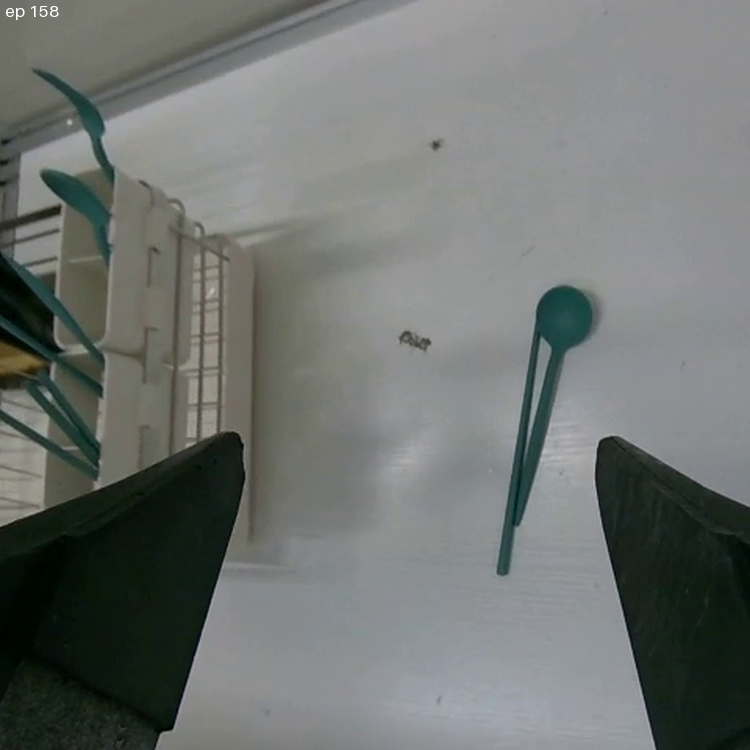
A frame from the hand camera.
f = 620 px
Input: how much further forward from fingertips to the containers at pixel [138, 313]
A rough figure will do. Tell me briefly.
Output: Still 22 cm.
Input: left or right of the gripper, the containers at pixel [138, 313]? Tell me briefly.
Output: left
